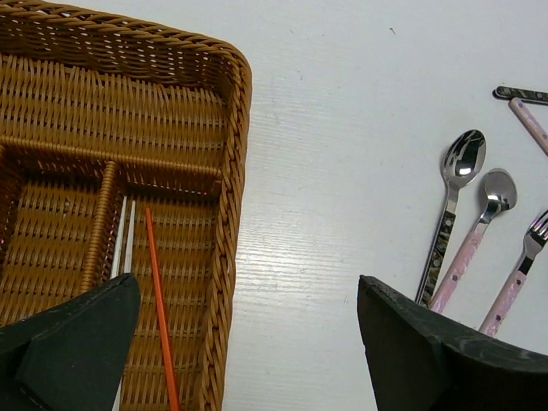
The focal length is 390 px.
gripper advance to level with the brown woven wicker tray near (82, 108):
243 mm
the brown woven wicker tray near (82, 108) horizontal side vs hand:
Left
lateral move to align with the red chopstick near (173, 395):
Left by 64 mm
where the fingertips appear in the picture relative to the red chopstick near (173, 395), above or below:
Above
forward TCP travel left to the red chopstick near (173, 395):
18 mm
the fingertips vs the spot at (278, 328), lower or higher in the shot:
Higher
